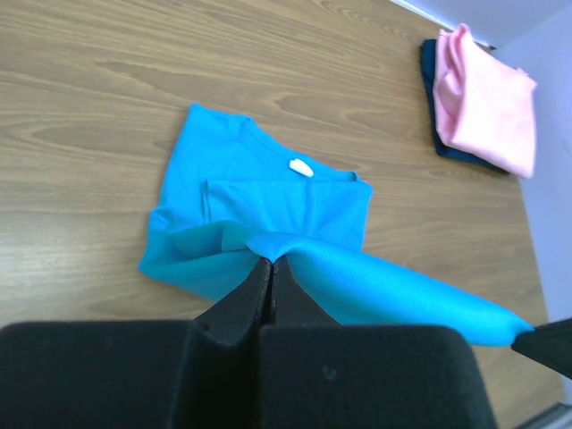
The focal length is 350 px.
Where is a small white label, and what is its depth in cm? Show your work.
Location: (301, 167)
Endpoints: (289, 161), (313, 173)
Size in the image = sqrt((313 - 289)^2 + (173 - 161)^2) = 27 px
Real size: about 3.2 cm
Distance = focal length * real size / size in the image = 350 * 3.2 / 27 = 41.5 cm
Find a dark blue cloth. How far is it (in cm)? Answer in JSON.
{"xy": [429, 63], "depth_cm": 57.7}
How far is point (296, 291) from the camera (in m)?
0.101
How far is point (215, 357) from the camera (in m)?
0.043
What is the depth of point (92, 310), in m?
0.281
